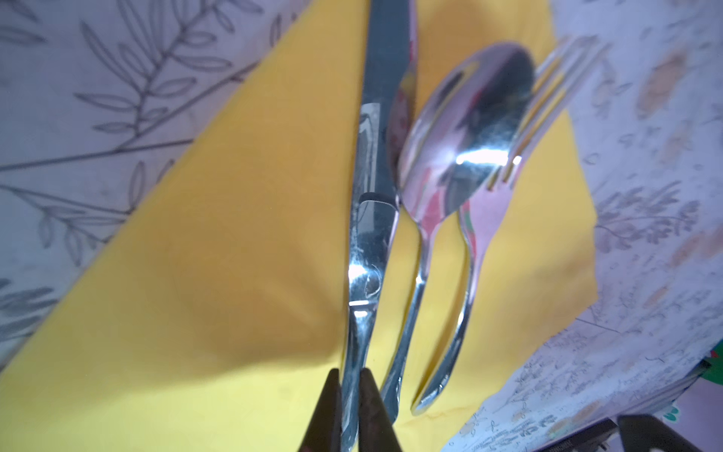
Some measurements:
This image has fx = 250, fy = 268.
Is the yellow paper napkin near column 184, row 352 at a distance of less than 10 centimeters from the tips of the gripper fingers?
Yes.
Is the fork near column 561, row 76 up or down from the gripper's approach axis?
Go up.
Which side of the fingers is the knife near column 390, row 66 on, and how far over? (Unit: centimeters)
1 centimeter right.
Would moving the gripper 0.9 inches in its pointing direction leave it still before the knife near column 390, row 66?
No.
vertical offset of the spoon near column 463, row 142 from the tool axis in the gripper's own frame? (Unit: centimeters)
It's 8 centimeters up.
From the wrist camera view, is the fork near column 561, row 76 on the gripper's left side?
No.
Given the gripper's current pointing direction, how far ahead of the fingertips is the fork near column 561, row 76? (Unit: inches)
About 1 inch.
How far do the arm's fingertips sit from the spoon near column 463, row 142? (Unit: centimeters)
About 8 centimeters.
